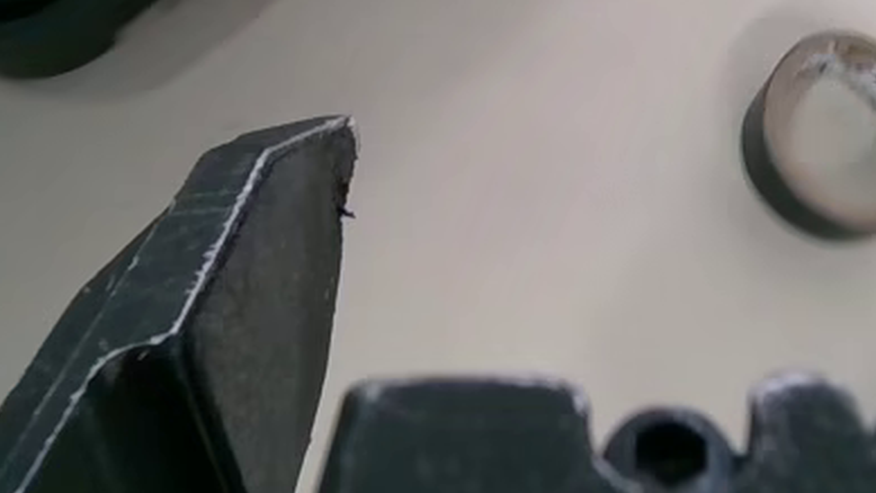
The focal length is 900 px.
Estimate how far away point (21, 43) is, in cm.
19.2
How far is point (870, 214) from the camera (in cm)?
22.3
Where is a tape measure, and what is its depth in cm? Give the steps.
Pixel: (832, 115)
Edges: (812, 232), (866, 37)
Apparent size = sqrt((866 - 812)^2 + (232 - 37)^2) = 202 px
Real size ≈ 5.3 cm
Depth = focal length * real size / apparent size = 900 * 5.3 / 202 = 23.6 cm
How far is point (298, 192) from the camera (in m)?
0.082
